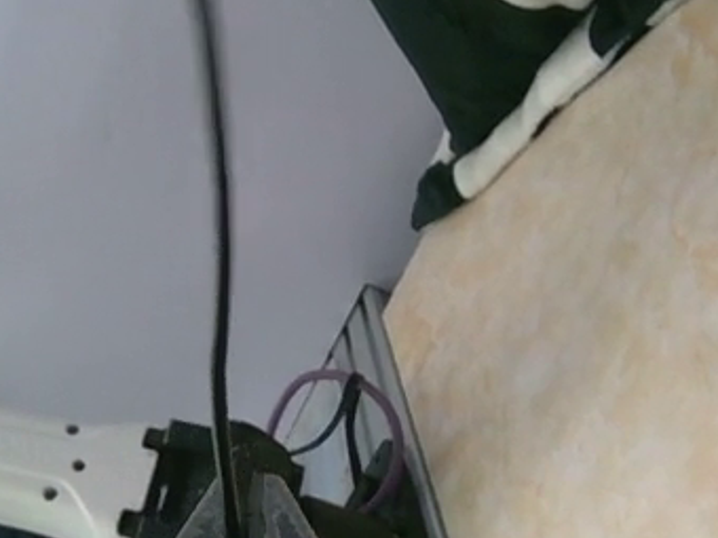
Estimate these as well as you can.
Prompt: What is the direct line distance between pixel column 20, row 389 and pixel column 193, row 24 in centimetres? A rough figure will do.
Response: approx. 35 centimetres

Prompt: What is the direct line distance between pixel column 607, row 184 and pixel column 243, row 182 in centimetres? A rough figure will do.
Response: approx. 34 centimetres

Prompt: What is the direct line distance between pixel column 254, row 382 and pixel column 93, row 294 in centimetres? A rough figure will do.
Response: approx. 16 centimetres

Prompt: Looking at this photo, what's the depth of pixel column 389, row 123 in centimetres? A rough figure will do.
Response: approx. 72 centimetres

